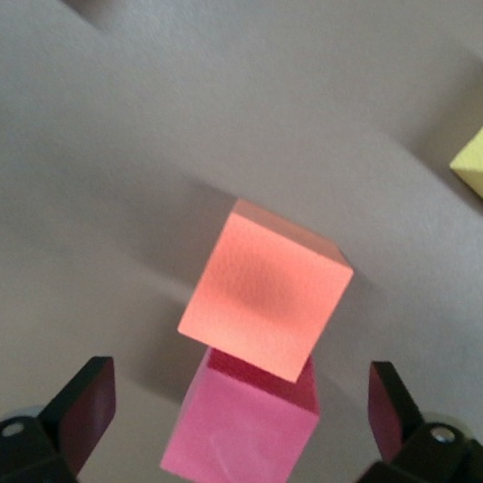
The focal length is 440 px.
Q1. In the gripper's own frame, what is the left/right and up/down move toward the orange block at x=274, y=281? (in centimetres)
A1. right by 1.2 cm / up by 3.2 cm

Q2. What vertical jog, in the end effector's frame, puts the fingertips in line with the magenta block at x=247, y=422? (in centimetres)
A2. down by 3.8 cm

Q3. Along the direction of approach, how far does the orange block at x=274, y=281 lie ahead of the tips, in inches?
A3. about 1.2 in

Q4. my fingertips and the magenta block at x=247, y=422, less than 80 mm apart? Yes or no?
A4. yes

